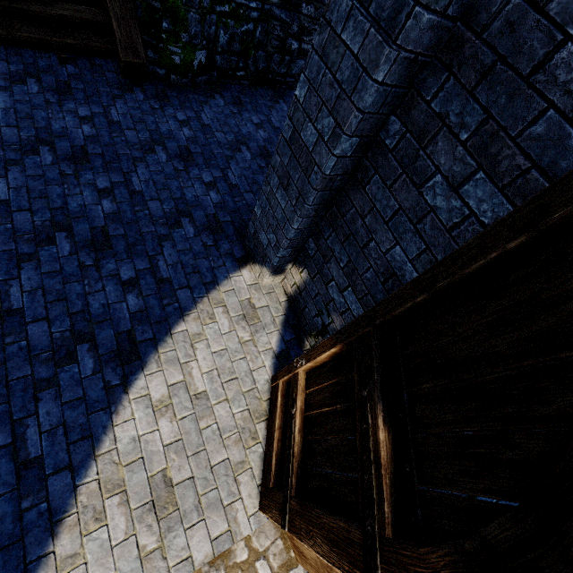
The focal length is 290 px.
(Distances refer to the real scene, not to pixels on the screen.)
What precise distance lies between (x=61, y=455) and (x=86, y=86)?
550cm

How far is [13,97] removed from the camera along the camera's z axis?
4223 mm

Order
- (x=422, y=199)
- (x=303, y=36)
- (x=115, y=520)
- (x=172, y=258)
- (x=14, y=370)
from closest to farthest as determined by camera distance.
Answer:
(x=422, y=199)
(x=115, y=520)
(x=14, y=370)
(x=172, y=258)
(x=303, y=36)

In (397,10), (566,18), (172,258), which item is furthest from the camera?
(172,258)

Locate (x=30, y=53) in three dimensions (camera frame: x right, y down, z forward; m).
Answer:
(-4.21, -3.84, 4.72)

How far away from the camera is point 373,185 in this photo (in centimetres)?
238

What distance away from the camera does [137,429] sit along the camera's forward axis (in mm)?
2895

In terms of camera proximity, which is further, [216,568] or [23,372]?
[23,372]

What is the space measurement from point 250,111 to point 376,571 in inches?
272

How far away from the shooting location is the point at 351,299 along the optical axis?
2.96 metres

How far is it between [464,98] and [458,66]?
0.60ft

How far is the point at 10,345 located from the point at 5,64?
15.2 feet

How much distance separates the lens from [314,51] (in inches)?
86.4

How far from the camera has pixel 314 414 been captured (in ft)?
7.73

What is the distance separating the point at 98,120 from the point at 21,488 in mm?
4896

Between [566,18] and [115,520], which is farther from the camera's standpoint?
[115,520]

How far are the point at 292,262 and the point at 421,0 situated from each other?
2694mm

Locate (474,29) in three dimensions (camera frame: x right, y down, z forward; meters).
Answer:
(1.02, -1.40, 1.56)

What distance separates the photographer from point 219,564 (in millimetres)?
2652

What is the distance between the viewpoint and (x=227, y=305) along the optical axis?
151 inches

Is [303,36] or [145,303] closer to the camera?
[145,303]

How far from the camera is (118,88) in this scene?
198 inches

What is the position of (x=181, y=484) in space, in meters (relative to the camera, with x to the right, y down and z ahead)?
(-1.03, 1.94, 2.81)
